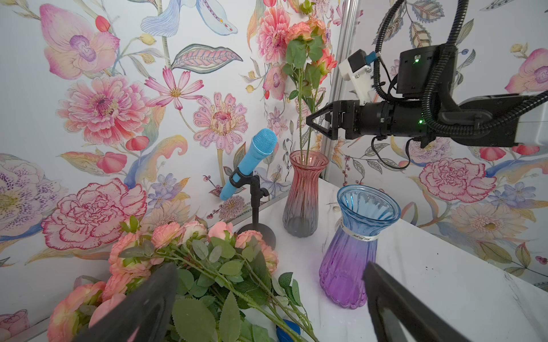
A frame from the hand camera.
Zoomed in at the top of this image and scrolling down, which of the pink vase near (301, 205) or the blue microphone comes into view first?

the blue microphone

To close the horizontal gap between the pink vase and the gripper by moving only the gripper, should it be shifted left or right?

right

